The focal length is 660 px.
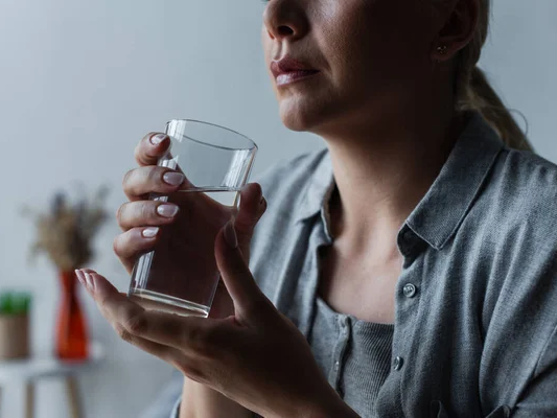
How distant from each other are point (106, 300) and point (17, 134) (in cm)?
232

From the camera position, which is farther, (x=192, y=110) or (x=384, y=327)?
(x=192, y=110)

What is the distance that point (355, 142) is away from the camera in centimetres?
113

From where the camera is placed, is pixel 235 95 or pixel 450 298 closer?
pixel 450 298

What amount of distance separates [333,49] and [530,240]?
415 millimetres

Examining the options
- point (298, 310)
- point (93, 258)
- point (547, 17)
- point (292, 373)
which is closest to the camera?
point (292, 373)

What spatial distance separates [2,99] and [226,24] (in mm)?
1033

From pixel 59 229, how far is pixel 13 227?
500 mm

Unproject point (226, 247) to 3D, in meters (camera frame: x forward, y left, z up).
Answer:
(0.82, 0.07, -0.05)

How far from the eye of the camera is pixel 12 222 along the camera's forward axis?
9.47ft

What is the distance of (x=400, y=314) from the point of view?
1063mm

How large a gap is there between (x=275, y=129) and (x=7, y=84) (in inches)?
47.1

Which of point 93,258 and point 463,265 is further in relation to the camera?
point 93,258

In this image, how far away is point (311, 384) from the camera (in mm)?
850

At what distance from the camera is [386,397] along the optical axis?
104 cm

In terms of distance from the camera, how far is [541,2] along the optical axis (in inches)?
83.3

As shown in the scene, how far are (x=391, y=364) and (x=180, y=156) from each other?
0.50 meters

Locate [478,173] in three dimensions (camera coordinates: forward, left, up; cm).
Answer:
(113, -34, 6)

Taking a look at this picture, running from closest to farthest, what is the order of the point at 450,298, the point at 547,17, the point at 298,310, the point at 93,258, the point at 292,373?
1. the point at 292,373
2. the point at 450,298
3. the point at 298,310
4. the point at 547,17
5. the point at 93,258

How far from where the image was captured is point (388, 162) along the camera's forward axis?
116 cm

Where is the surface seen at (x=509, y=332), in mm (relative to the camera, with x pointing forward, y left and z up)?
(959, -337, -181)

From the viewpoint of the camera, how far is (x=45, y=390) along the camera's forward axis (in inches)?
117

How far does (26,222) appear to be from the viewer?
2.89 metres
